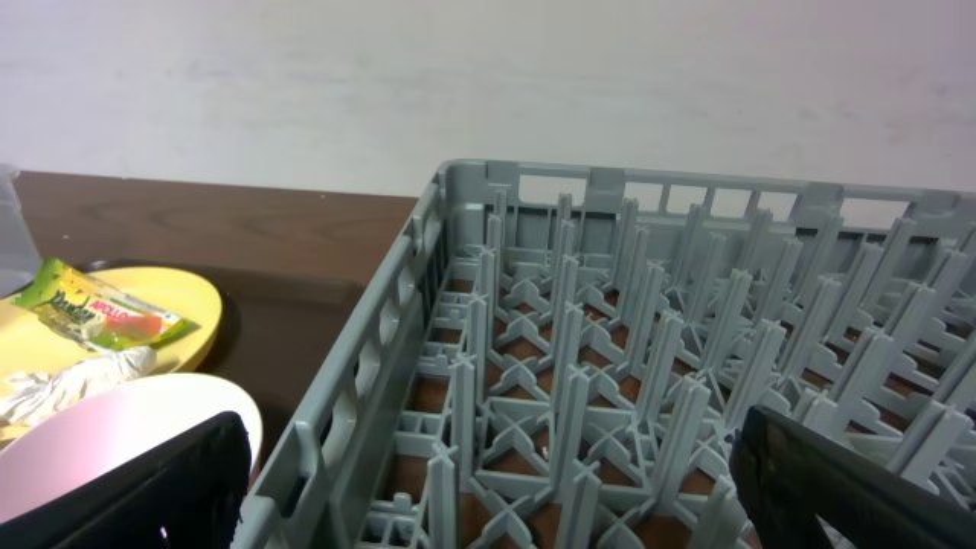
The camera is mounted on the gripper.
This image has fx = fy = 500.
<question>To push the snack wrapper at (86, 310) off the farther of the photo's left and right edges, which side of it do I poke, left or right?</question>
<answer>Left</answer>
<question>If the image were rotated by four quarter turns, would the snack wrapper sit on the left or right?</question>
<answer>Left</answer>
